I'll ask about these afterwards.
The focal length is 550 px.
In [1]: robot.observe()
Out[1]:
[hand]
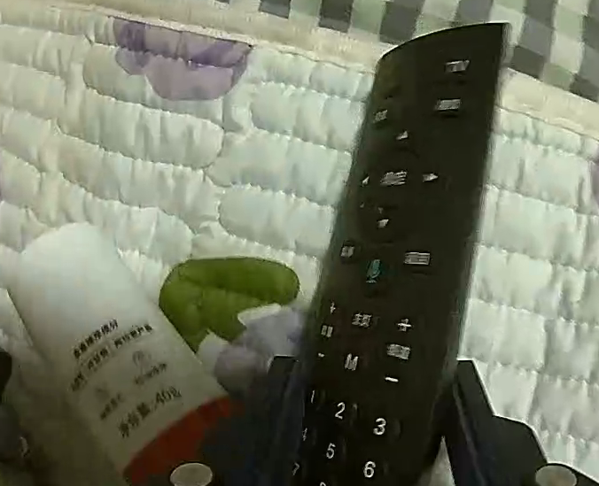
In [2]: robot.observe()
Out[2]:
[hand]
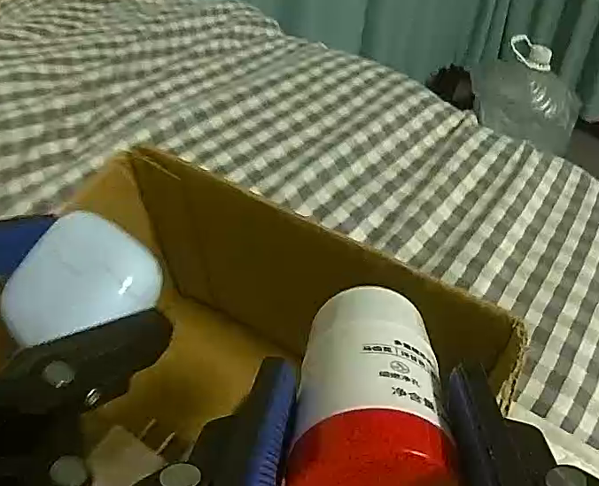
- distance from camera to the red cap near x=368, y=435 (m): 0.09
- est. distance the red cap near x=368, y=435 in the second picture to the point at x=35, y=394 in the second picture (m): 0.07
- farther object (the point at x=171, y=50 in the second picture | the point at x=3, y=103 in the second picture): point at x=171, y=50 in the second picture
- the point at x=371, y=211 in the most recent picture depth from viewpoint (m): 0.37
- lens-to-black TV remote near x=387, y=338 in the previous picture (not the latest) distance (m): 0.11
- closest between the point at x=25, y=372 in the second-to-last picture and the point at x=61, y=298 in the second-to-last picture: point at x=61, y=298 in the second-to-last picture
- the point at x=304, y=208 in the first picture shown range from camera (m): 0.14
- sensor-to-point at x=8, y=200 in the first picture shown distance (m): 0.17
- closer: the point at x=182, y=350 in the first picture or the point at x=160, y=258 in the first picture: point at x=182, y=350 in the first picture
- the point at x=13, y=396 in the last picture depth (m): 0.10
